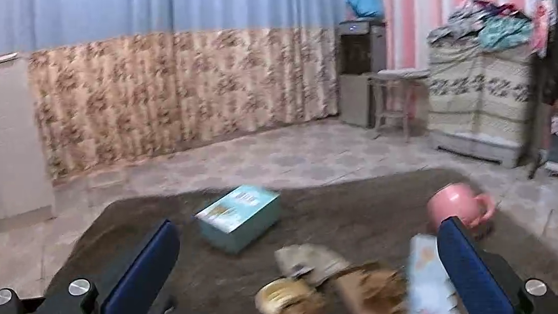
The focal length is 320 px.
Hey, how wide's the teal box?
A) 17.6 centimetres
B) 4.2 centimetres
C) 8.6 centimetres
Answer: C
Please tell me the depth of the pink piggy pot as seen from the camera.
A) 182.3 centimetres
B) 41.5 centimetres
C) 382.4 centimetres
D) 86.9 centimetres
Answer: B
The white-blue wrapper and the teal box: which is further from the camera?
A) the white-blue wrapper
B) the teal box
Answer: B
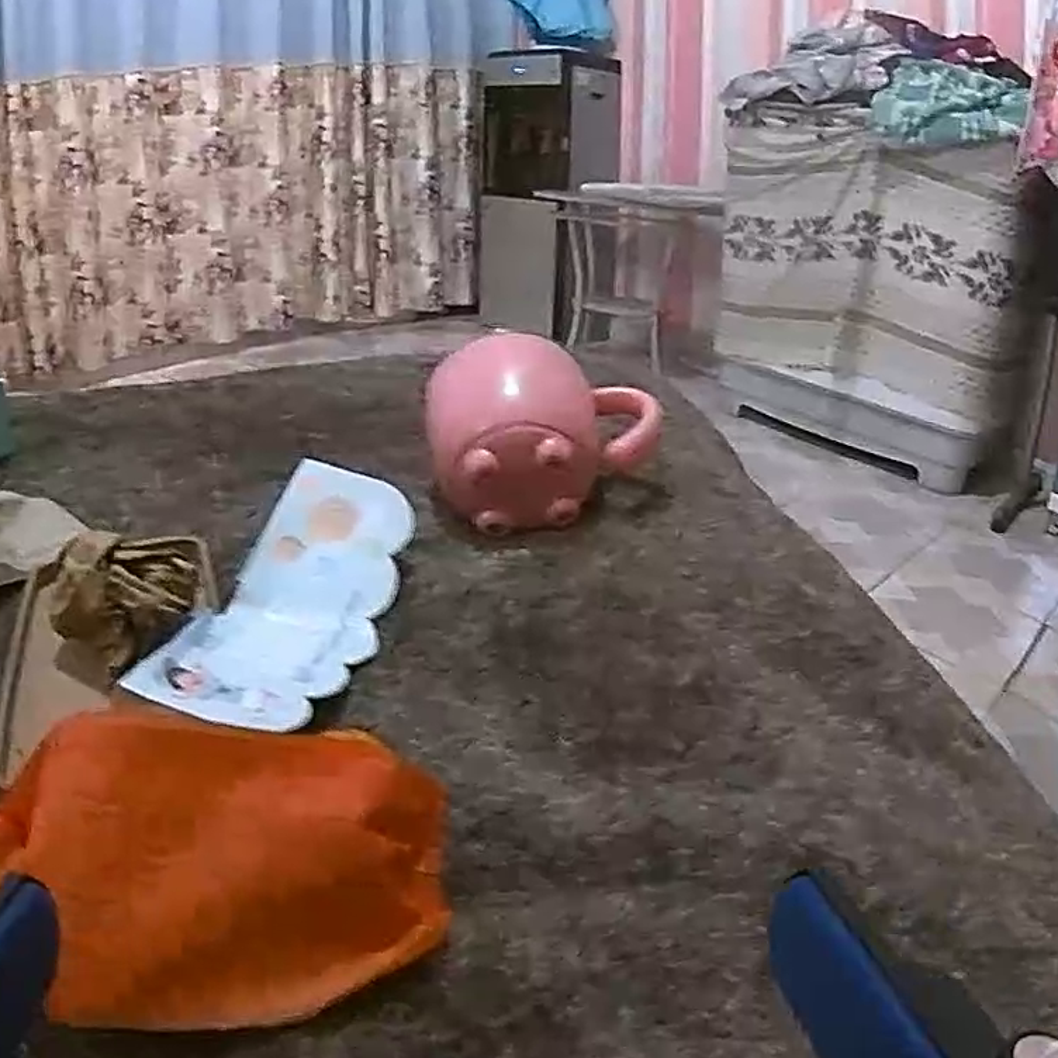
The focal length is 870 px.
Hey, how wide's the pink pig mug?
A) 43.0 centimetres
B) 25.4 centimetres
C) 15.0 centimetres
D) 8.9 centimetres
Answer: D
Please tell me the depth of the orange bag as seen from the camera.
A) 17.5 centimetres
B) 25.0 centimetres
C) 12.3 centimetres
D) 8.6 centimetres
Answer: A
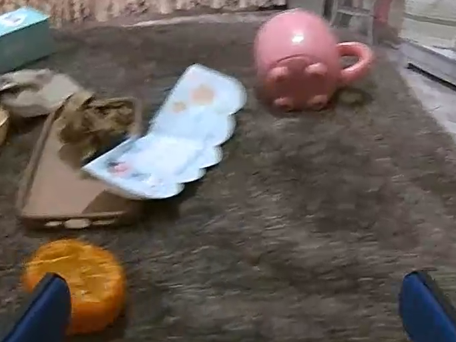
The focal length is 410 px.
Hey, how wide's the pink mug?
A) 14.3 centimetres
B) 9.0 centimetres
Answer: B
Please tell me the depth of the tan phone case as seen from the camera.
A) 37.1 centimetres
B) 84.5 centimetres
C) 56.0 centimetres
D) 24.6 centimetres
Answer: D
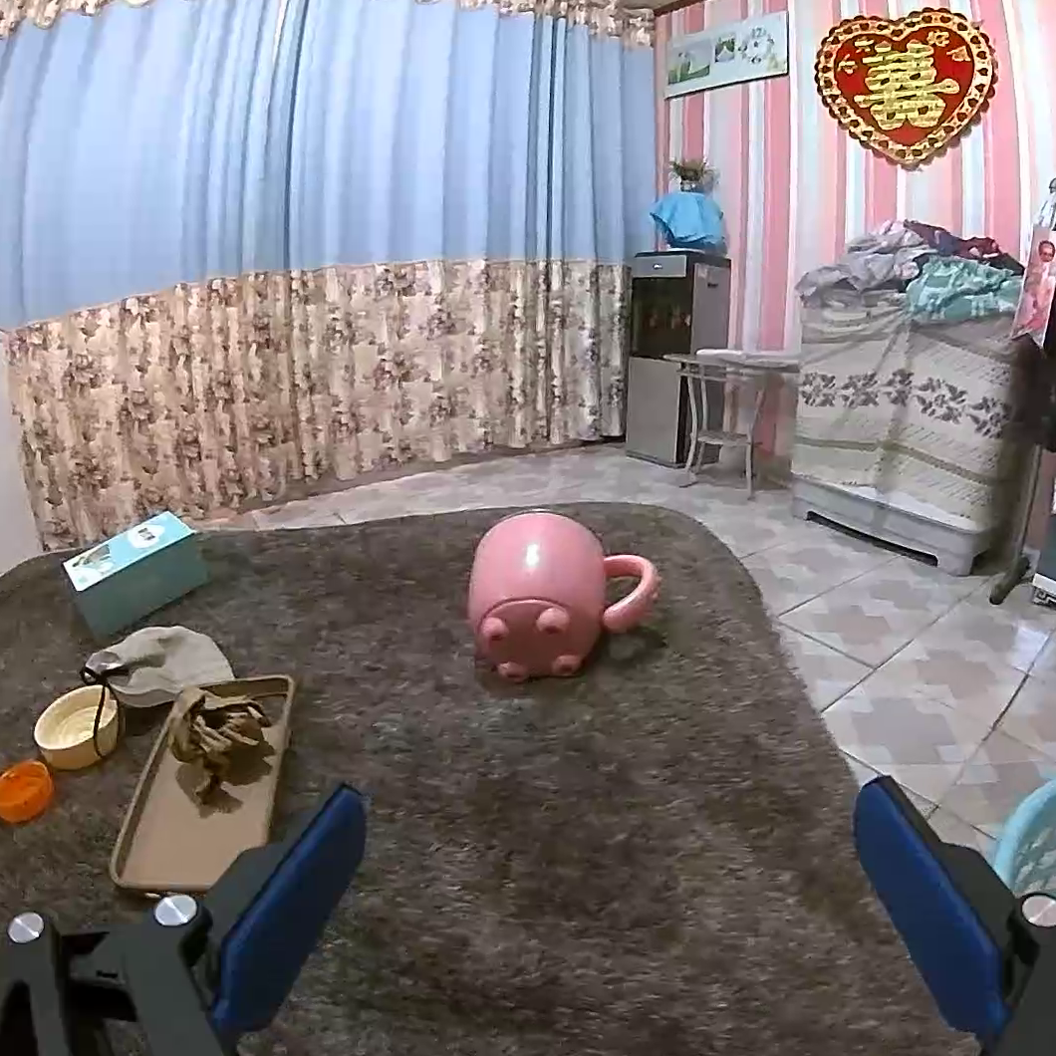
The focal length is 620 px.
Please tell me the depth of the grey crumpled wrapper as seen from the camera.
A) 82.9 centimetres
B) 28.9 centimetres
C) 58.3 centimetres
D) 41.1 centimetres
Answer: B
